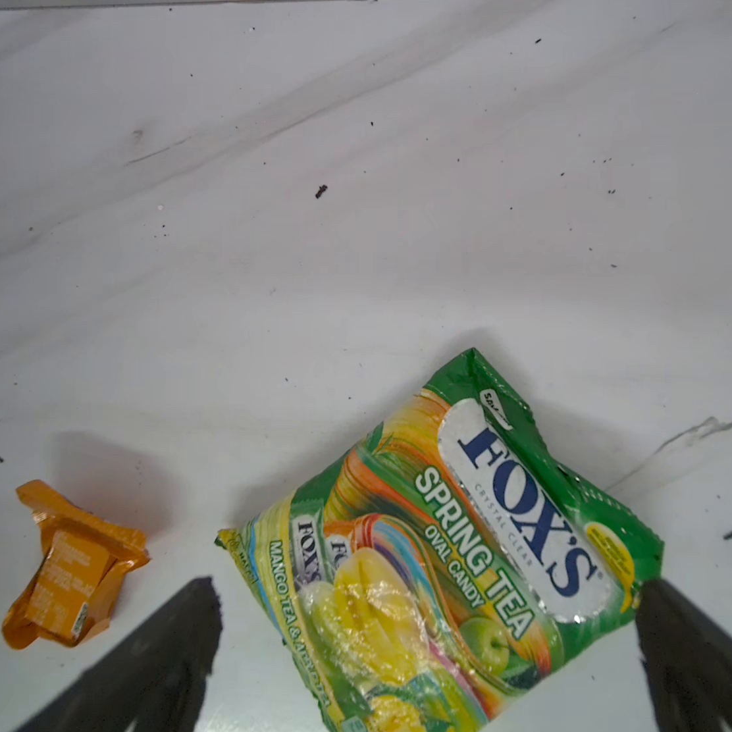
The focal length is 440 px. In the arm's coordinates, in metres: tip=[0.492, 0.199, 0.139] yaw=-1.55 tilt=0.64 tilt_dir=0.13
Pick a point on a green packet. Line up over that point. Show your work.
Green packet: pixel (444, 560)
Going straight down, the gripper lands at: (445, 527)
Error right in the image ~ -0.001 m
Error up in the image ~ -0.013 m
Image right, in the arm's axes = (cos(yaw), sin(yaw)) = (cos(-1.55), sin(-1.55)) = (0.021, -1.000)
Image up, in the arm's axes = (-sin(yaw), cos(yaw)) = (1.000, 0.021)
Move = error right * image right + error up * image up = -0.001 * (0.021, -1.000) + (-0.013) * (1.000, 0.021) = (-0.013, 0.001) m
Target = tip + move = (0.492, 0.199) + (-0.013, 0.001) = (0.479, 0.200) m
Distance to move = sqrt((-0.013)**2 + 0.001**2) = 0.013 m
Lined up before moving (within 0.02 m)? 0.013 < 0.02, so yes
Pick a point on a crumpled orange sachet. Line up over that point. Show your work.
Crumpled orange sachet: pixel (72, 573)
Going straight down, the gripper lands at: (445, 527)
Error right in the image ~ -0.177 m
Error up in the image ~ -0.025 m
Image right, in the arm's axes = (cos(yaw), sin(yaw)) = (cos(-1.55), sin(-1.55)) = (0.021, -1.000)
Image up, in the arm's axes = (-sin(yaw), cos(yaw)) = (1.000, 0.021)
Move = error right * image right + error up * image up = -0.177 * (0.021, -1.000) + (-0.025) * (1.000, 0.021) = (-0.029, 0.176) m
Target = tip + move = (0.492, 0.199) + (-0.029, 0.176) = (0.463, 0.375) m
Distance to move = sqrt((-0.029)**2 + 0.176**2) = 0.178 m
Lined up before moving (within 0.02 m)? 0.178 >= 0.02, so no
